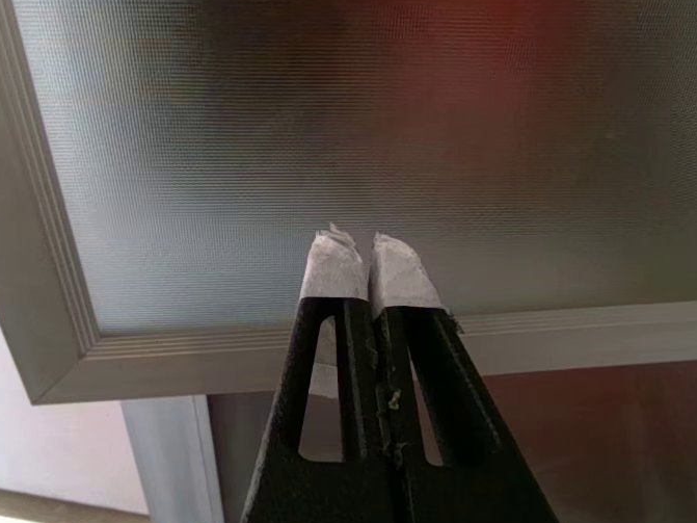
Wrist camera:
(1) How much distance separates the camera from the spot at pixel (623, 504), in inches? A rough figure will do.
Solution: I'd say 19 inches.
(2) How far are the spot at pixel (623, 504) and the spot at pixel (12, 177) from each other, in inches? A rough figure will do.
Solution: About 18 inches, straight-line.
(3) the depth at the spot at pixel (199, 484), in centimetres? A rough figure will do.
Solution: Roughly 55 centimetres.
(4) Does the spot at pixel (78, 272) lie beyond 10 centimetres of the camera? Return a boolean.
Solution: true
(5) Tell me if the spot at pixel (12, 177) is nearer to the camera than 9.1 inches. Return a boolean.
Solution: true
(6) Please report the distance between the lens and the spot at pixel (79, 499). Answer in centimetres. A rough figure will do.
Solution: Roughly 101 centimetres.
